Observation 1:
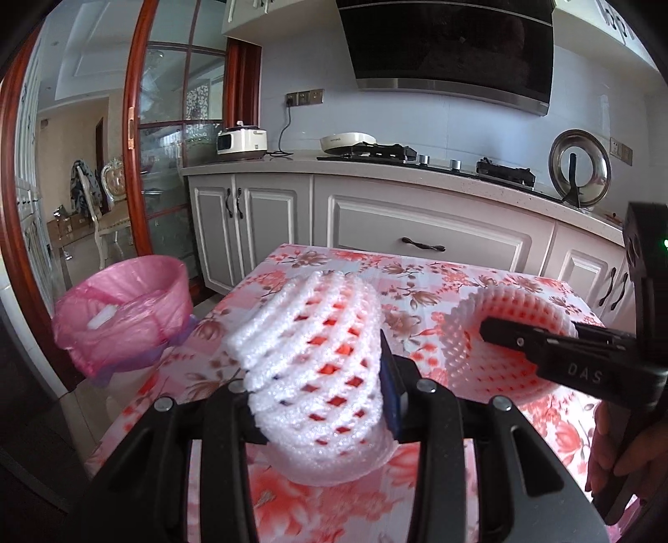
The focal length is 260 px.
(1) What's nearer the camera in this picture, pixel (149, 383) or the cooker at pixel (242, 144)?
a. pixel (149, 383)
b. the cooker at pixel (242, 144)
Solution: a.
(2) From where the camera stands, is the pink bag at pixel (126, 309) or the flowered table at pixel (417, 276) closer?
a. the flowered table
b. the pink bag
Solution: b.
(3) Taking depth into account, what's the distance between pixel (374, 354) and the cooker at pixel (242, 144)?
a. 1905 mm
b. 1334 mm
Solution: b.
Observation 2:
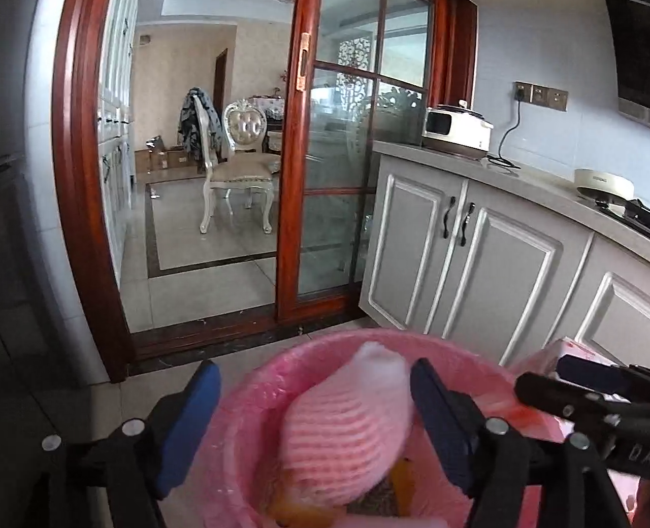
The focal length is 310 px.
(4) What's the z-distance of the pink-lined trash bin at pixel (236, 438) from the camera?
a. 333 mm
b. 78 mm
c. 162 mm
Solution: c.
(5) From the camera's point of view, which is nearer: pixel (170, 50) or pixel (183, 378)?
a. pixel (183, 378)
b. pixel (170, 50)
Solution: a.
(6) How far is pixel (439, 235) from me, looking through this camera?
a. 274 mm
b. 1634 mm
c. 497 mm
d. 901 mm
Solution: d.
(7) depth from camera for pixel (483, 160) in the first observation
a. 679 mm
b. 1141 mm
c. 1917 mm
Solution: a.
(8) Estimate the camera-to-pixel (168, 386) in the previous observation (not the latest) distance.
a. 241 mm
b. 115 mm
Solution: a.
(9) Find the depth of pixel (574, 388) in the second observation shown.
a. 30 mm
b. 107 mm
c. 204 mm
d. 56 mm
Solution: b.
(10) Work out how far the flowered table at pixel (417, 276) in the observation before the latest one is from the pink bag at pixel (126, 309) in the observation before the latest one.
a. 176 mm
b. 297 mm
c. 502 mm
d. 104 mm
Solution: c.
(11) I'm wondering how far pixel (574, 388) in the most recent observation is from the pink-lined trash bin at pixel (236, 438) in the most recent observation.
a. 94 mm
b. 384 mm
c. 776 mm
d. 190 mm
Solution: d.
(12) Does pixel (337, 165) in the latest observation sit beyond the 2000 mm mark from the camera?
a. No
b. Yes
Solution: a.
